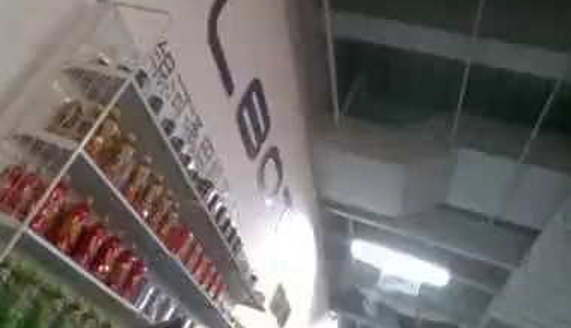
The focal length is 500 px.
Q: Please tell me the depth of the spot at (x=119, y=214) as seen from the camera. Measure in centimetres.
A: 205 centimetres
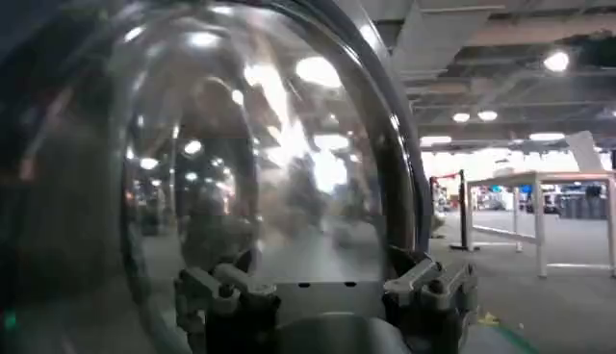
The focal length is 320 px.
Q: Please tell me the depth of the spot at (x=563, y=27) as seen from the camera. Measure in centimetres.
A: 592 centimetres
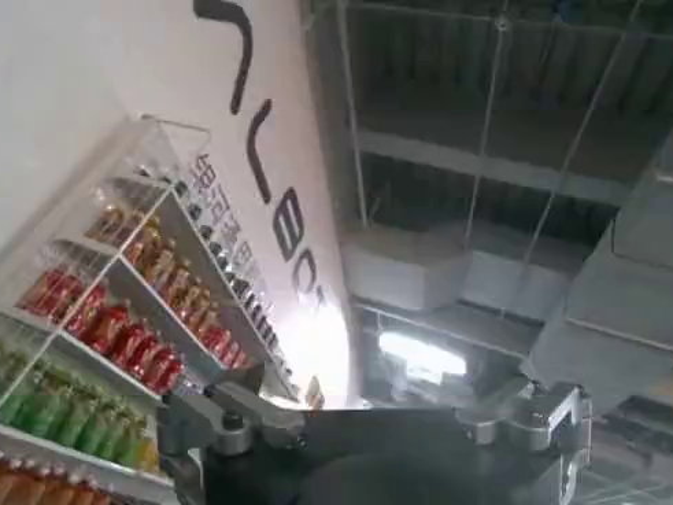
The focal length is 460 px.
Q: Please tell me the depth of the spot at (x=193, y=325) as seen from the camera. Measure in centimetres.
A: 224 centimetres
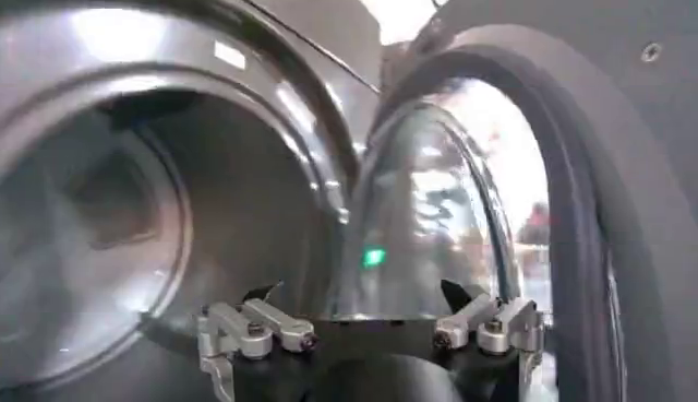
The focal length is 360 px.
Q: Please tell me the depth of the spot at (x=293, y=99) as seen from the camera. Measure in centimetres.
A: 49 centimetres
